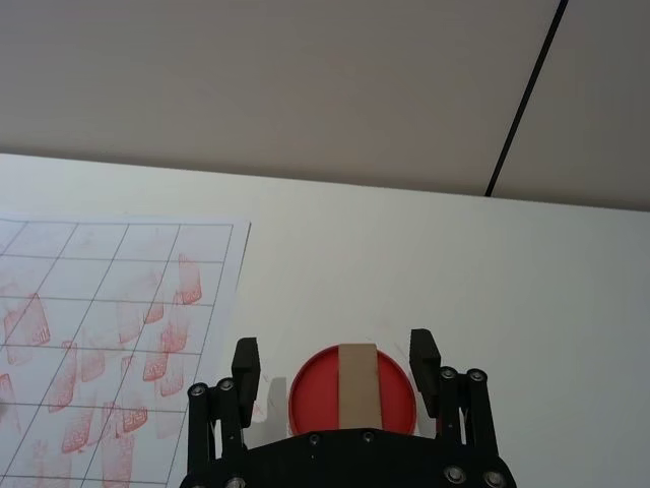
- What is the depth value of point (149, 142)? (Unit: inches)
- 12.7 inches.
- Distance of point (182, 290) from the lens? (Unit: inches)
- 10.2 inches.
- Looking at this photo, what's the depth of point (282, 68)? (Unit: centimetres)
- 26.1 centimetres.
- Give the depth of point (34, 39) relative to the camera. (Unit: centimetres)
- 26.8 centimetres.
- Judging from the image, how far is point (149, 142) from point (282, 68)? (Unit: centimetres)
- 13.3 centimetres.
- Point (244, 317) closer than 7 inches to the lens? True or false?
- False.
